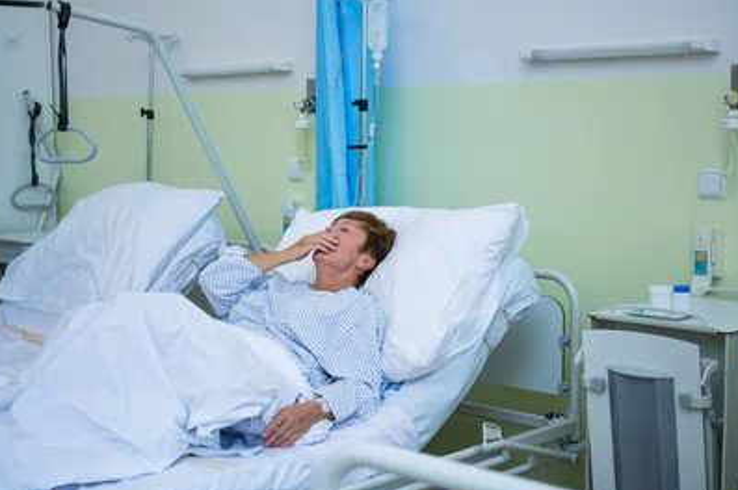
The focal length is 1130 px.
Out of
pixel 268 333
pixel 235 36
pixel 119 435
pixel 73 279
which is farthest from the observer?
pixel 235 36

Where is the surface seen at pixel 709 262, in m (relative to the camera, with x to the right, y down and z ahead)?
(0.90, 0.05, 3.01)

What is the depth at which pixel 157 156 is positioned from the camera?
462 centimetres

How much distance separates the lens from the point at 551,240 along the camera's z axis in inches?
133

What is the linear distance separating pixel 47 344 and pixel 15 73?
2.66 m

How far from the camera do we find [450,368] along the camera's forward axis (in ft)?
9.04

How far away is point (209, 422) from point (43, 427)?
1.08 ft

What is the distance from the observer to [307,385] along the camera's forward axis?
8.62 ft

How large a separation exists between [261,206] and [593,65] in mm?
1461

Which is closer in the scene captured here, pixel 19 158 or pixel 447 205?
pixel 447 205

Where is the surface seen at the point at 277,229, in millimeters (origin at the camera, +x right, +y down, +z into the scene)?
(-334, -58, 4116)

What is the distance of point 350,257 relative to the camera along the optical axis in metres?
2.98

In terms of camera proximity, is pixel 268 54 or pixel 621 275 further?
pixel 268 54

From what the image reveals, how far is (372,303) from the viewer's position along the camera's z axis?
282cm

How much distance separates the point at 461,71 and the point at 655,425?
1.44 metres

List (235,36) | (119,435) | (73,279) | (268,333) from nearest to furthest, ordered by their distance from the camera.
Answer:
(119,435), (268,333), (73,279), (235,36)

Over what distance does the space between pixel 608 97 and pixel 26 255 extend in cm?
190

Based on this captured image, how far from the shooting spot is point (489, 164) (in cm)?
349

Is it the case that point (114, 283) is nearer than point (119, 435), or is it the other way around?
point (119, 435)

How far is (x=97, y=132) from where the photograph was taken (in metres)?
4.87

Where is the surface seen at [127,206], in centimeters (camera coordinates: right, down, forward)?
(-77, -12, 355)

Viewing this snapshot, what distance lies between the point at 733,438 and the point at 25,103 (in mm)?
3367

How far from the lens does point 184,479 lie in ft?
7.00
